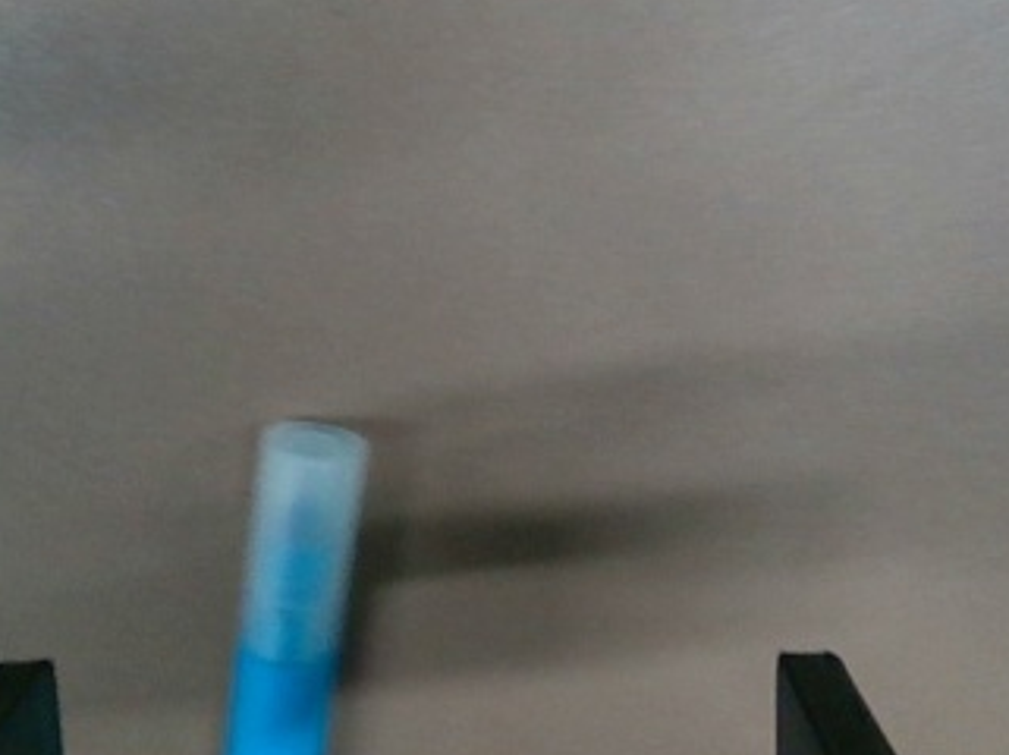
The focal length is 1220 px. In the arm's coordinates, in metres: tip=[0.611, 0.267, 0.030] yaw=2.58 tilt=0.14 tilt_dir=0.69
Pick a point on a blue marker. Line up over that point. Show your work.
Blue marker: at (309, 467)
Going straight down, the gripper lands at: (441, 552)
Error right in the picture ≈ -0.019 m
Error up in the picture ≈ 0.017 m
Picture right, in the arm's axes = (cos(yaw), sin(yaw)) = (cos(2.58), sin(2.58)) = (-0.846, 0.533)
Picture up, in the arm's axes = (-sin(yaw), cos(yaw)) = (-0.533, -0.846)
Move = error right × picture right + error up × picture up = -0.019 × (-0.846, 0.533) + 0.017 × (-0.533, -0.846) = (0.007, -0.025) m
Goal = tip + move = (0.611, 0.267) + (0.007, -0.025) = (0.618, 0.242) m
Length of the move = √(0.007² + (-0.025)²) = 0.026 m
Lined up before the move (within 0.02 m)? 0.026 ≥ 0.02, so no
